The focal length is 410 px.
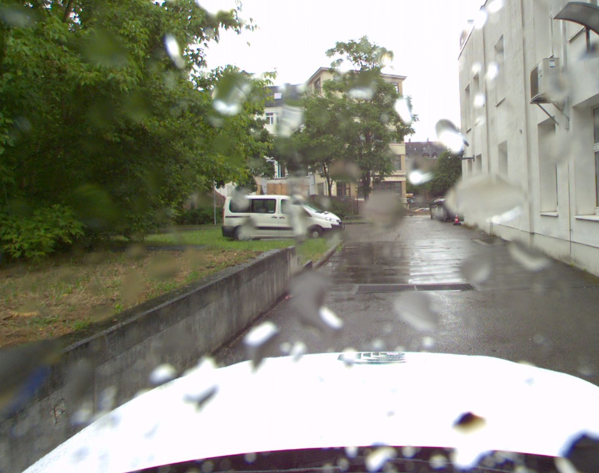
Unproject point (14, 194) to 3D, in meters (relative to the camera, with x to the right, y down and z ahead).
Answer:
(-3.76, -0.59, 6.23)

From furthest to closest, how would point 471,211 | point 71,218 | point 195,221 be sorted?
point 195,221 > point 471,211 > point 71,218

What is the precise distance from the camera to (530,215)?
33.8ft

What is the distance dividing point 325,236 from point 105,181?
27.9 ft

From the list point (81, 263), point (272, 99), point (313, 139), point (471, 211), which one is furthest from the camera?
point (313, 139)

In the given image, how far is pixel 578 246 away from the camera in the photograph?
774cm

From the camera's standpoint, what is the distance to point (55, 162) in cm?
687

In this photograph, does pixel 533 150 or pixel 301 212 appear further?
pixel 301 212

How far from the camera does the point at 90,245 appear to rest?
27.6ft

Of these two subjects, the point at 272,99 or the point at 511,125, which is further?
the point at 511,125

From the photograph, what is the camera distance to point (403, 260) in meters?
10.5

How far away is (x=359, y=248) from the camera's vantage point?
1327cm

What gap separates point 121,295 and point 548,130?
1012 centimetres

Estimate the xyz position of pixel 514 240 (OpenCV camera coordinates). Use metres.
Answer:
(6.75, 0.14, 12.08)

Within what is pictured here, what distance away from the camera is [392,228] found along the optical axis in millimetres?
20438

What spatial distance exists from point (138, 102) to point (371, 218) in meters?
23.7

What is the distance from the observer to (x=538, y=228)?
32.6ft

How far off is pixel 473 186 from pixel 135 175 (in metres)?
15.2

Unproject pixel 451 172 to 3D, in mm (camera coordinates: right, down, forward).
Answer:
(28283, -11649, 72120)

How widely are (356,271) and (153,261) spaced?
4570 mm

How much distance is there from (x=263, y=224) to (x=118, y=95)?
10.9 m

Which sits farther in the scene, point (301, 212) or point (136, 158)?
point (301, 212)

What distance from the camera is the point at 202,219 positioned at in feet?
104
